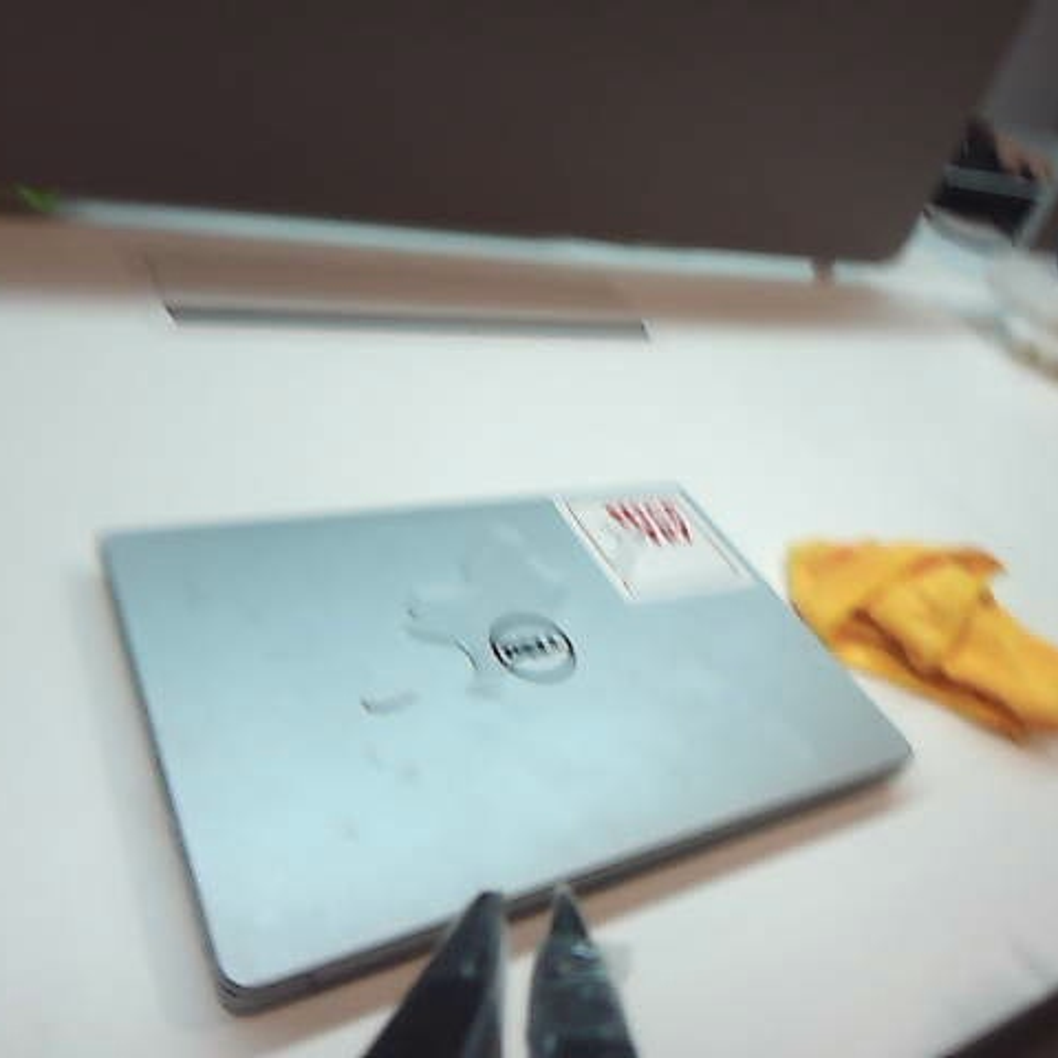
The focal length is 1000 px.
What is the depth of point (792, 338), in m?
0.938
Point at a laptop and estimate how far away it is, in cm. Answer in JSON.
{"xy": [413, 710], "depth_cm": 41.4}
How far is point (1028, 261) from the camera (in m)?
1.161
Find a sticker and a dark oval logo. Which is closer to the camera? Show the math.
Sticker: pixel (646, 538), depth ~ 56.7 cm
Dark oval logo: pixel (530, 644), depth ~ 46.6 cm
Compare the depths: 46.6 < 56.7
Answer: dark oval logo
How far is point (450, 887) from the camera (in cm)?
35.6
